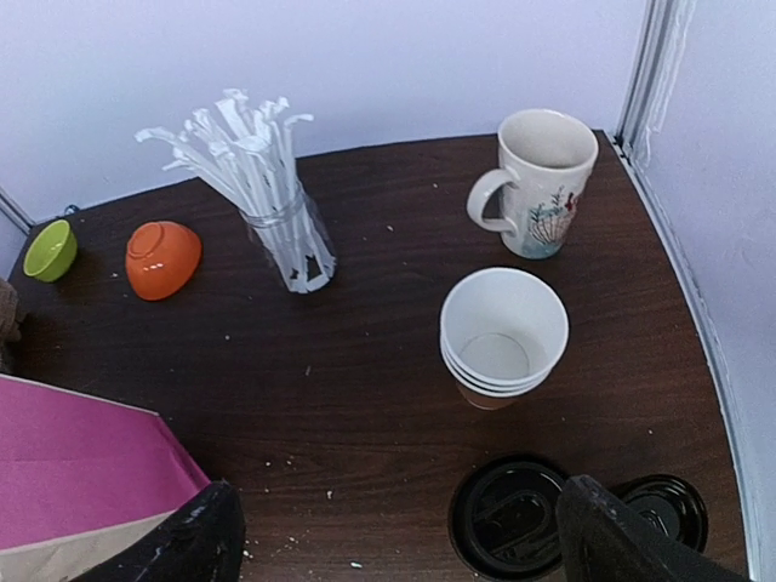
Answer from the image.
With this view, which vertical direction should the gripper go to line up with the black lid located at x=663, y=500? Down.
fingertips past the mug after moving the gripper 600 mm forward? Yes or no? Yes.
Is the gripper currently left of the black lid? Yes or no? Yes.
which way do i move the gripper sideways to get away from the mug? Left.
